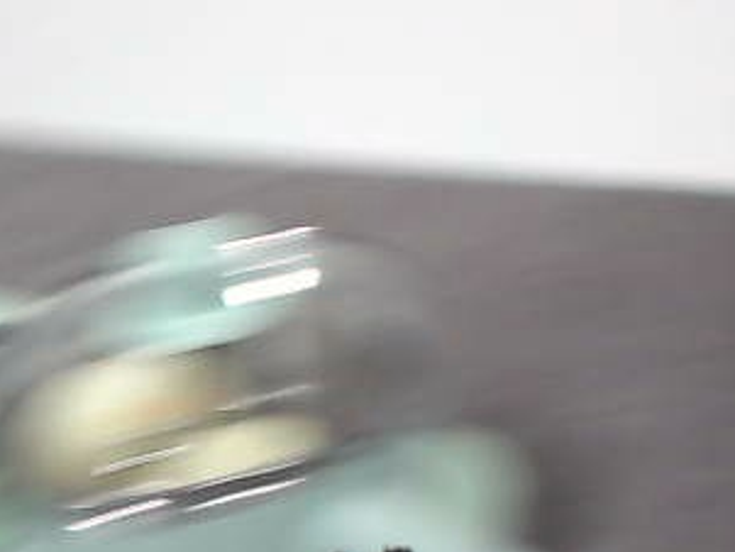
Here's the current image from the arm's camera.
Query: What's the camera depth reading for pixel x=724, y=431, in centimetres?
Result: 53.6
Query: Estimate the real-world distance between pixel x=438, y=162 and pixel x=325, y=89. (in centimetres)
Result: 10.5
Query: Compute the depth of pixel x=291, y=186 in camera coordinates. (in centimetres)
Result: 84.0
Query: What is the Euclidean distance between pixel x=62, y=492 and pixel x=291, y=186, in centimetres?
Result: 49.8
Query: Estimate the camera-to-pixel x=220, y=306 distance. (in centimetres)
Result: 35.9
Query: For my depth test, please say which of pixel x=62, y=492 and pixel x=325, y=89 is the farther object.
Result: pixel x=325, y=89
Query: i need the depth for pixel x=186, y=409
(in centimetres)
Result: 39.0
